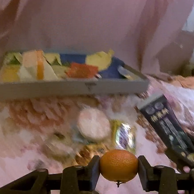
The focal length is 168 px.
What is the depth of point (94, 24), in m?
0.518
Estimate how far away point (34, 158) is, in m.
0.262
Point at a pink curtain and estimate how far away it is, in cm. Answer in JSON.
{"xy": [95, 10], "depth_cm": 48.6}
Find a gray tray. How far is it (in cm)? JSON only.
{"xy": [70, 88], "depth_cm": 30.4}
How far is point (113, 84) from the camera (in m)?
0.348
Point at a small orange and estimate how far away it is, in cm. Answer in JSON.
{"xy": [119, 165], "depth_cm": 12.5}
